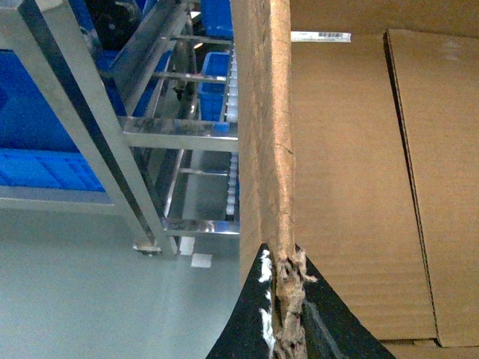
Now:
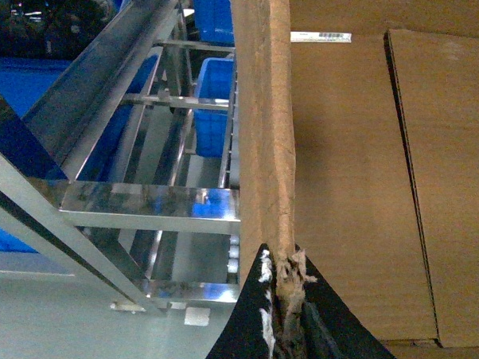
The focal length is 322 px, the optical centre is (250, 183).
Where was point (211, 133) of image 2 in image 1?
[213, 110]
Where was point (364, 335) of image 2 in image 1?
on the gripper
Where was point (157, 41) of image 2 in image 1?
[172, 36]
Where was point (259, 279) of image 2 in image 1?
on the gripper
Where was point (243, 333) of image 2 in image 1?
on the gripper
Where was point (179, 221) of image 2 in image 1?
[199, 139]
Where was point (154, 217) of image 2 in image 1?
[183, 136]
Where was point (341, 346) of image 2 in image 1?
on the gripper
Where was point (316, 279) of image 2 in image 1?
on the gripper
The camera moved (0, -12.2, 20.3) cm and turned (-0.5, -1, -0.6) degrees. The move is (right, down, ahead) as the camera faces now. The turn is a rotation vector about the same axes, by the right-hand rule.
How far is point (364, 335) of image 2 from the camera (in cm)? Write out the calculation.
Same point in image 1: it moves with the camera, so can't triangulate
Depth ≈ 6.6 cm
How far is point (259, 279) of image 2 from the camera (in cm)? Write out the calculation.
Same point in image 1: it moves with the camera, so can't triangulate
Depth ≈ 7.6 cm
